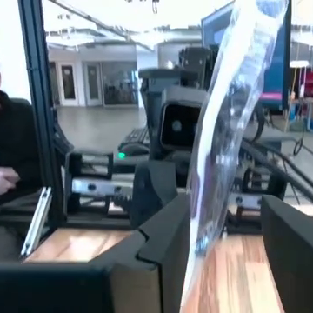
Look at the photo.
Which is further off, pixel column 132, row 138 or pixel column 123, row 36? -> pixel column 123, row 36
Could you estimate how far pixel column 238, row 116 is from the camera in meters? -> 0.11m
So how far away from us is pixel column 309, row 170 in this picture in meters? -> 3.50m
What depth does the camera see pixel column 167, row 171 at in meters? -> 0.22m
What's the depth of pixel column 302, row 134 in this frame in meters? -> 5.31m
